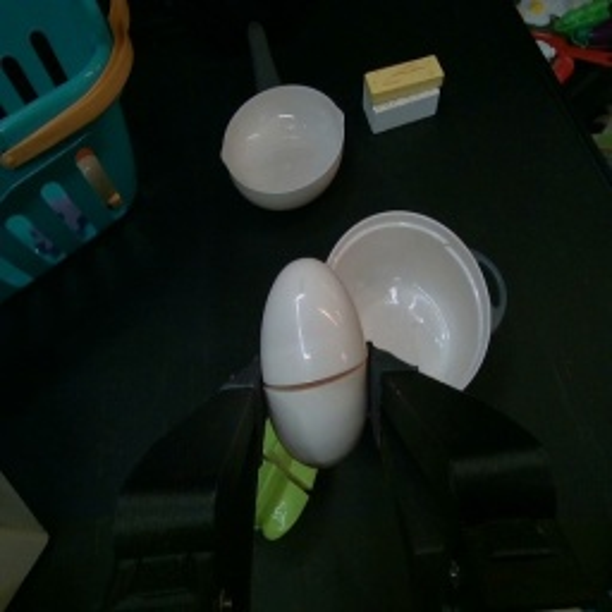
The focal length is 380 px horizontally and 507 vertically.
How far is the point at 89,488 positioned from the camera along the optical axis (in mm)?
289

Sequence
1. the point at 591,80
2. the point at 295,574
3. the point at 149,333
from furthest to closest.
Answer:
the point at 591,80 > the point at 149,333 > the point at 295,574

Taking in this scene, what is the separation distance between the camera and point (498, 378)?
294mm

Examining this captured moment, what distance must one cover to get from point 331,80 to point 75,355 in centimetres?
33.8

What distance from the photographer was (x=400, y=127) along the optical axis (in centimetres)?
39.2

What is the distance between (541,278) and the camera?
0.320 meters

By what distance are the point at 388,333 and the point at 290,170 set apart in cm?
16.1

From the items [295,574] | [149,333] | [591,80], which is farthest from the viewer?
[591,80]

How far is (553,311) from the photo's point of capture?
309mm

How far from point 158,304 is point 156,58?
267 mm

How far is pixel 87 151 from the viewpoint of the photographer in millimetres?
297

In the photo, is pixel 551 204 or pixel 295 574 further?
pixel 551 204

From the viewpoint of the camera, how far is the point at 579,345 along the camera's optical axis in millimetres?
297

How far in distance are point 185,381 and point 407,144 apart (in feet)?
0.906

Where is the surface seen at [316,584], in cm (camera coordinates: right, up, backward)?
(0.6, -14.1, -25.4)

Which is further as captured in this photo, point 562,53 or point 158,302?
point 562,53

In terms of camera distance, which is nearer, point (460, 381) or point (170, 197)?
point (460, 381)

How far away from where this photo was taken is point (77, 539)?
0.277 m

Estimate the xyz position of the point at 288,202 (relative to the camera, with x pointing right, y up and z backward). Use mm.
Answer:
(-18, 73, -344)

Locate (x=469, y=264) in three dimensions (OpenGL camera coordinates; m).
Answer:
(0.120, 0.025, -0.275)

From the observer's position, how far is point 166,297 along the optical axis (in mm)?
342

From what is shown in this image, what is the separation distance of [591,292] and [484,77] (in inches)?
8.22

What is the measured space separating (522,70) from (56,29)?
1.561ft
